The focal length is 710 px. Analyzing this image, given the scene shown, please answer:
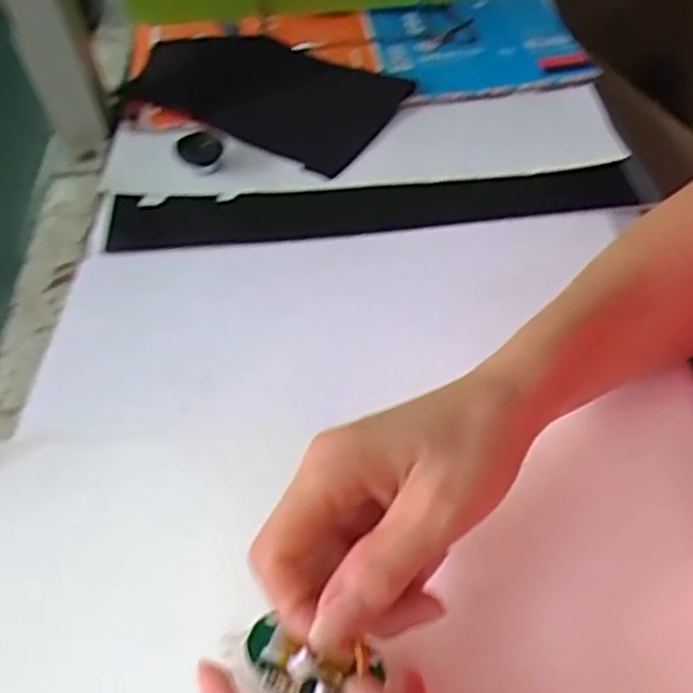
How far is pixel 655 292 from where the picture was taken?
352 millimetres

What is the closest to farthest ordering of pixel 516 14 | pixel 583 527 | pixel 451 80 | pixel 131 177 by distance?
1. pixel 583 527
2. pixel 131 177
3. pixel 451 80
4. pixel 516 14

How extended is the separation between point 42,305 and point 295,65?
12.54 inches

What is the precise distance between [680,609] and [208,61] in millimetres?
555

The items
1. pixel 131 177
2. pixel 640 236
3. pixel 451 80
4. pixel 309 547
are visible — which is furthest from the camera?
pixel 451 80

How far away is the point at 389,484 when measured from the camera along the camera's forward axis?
0.254m

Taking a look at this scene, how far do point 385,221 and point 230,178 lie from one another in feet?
0.402

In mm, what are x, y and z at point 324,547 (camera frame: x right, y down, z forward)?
(-8, 71, 249)

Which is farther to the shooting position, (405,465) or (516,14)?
(516,14)

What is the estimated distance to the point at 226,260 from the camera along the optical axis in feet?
1.510

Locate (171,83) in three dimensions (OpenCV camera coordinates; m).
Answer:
(-0.159, -0.239, 0.642)

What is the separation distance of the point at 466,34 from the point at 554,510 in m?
0.451

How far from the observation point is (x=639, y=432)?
0.355 metres

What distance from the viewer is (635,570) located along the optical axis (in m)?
0.317

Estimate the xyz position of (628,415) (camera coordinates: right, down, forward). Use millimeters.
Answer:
(143, 35, 358)

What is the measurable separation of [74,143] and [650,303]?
16.82 inches

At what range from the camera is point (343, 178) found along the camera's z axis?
0.496 metres

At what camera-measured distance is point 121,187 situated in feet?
1.649

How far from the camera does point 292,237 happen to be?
1.515ft

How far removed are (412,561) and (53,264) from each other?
34.9cm

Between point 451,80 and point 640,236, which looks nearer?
point 640,236

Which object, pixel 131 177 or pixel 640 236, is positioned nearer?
pixel 640 236

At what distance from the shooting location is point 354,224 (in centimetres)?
45.9
